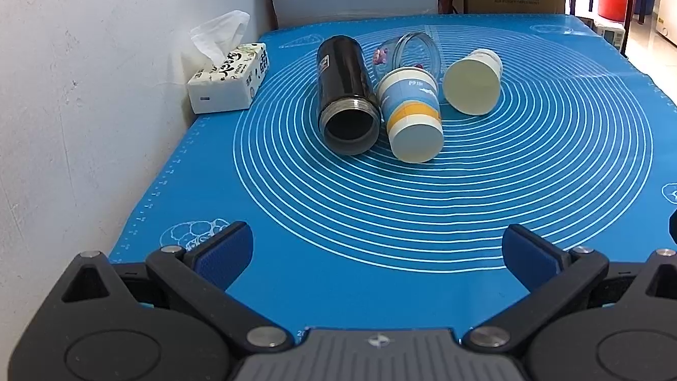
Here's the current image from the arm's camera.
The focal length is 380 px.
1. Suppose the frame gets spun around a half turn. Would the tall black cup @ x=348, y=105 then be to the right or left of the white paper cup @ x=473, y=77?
right
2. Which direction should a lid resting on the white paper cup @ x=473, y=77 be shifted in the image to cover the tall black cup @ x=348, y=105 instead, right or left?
left
